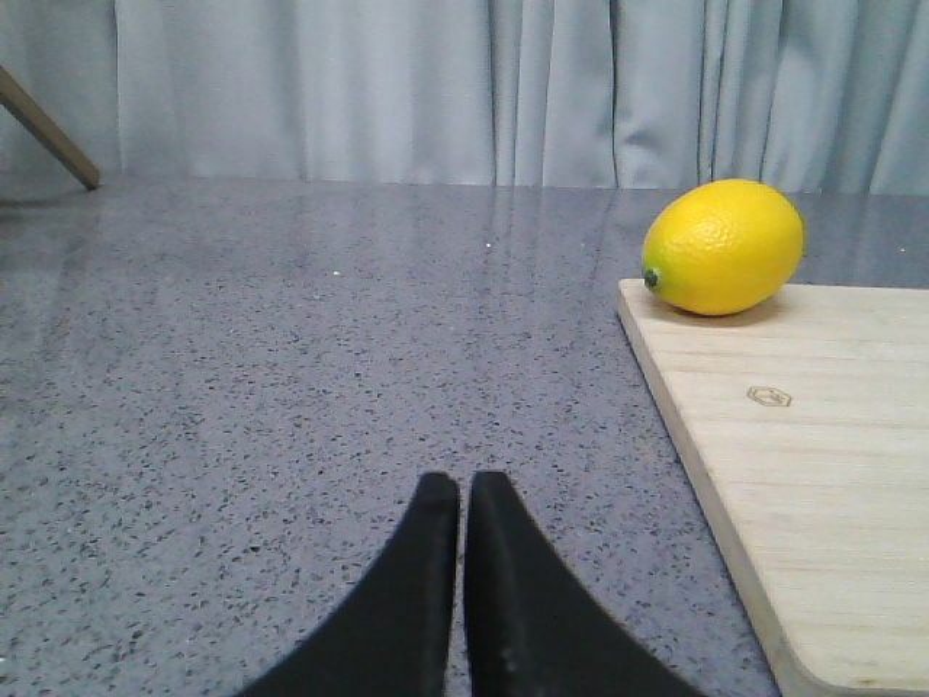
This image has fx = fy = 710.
> how far do I still have to push forward to be even with the lemon
Answer in inches. Roughly is fine. Format: JSON
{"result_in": 9}
> Could you tell me how far to the left or right the lemon is from the fingers in inches? Roughly is fine. Format: JSON Positive means right.
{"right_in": 5}
